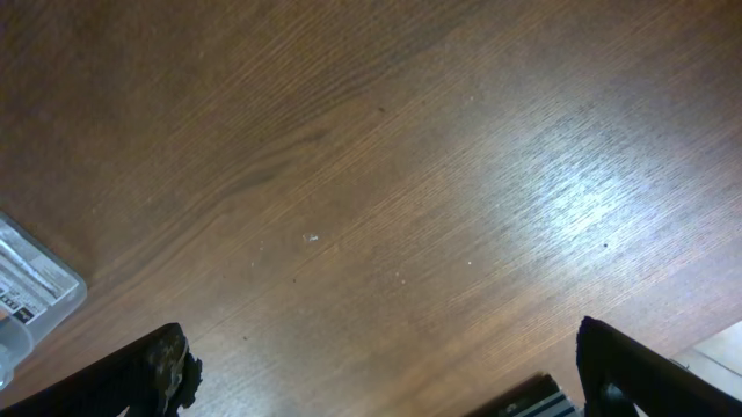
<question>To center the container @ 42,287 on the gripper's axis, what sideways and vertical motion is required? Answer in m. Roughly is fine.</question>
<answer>0.25 m to the left, then 0.10 m down.</answer>
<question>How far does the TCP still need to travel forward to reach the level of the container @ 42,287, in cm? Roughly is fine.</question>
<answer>Approx. 16 cm.</answer>
